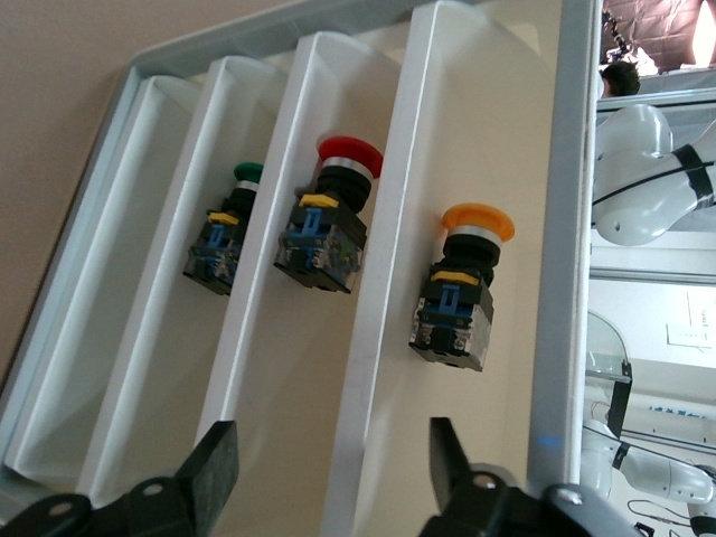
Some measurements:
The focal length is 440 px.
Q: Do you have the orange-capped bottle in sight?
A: Nope
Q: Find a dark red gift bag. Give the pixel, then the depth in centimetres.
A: Dark red gift bag not visible
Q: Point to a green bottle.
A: No green bottle in view
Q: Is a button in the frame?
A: Yep
